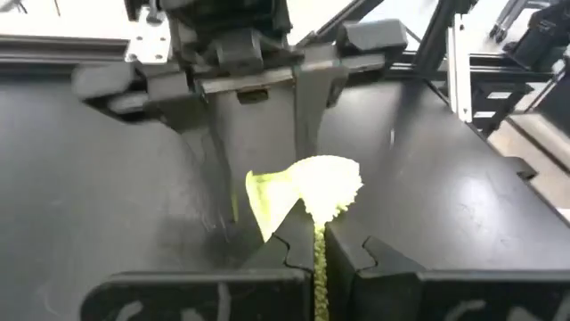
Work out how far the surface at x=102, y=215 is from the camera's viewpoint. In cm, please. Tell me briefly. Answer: Measured from the camera, the surface at x=102, y=215 is 22.9 centimeters away.
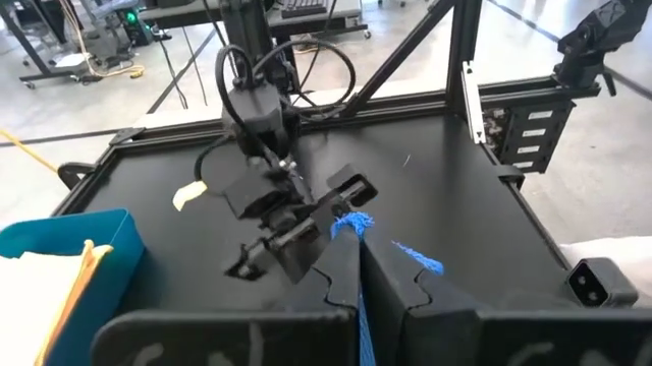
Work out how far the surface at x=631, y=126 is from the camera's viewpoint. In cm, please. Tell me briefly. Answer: Measured from the camera, the surface at x=631, y=126 is 189.0 centimeters away.
